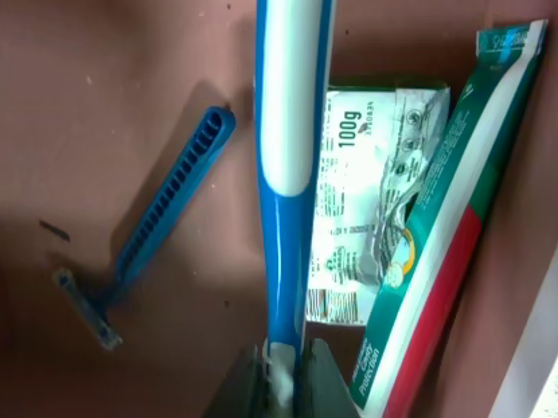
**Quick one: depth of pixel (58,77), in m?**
roughly 0.163m

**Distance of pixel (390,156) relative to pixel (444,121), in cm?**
roughly 1.9cm

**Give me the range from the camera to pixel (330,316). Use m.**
roughly 0.155m

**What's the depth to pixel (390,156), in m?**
roughly 0.132m

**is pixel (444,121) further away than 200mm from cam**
no

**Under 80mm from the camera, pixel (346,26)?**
no

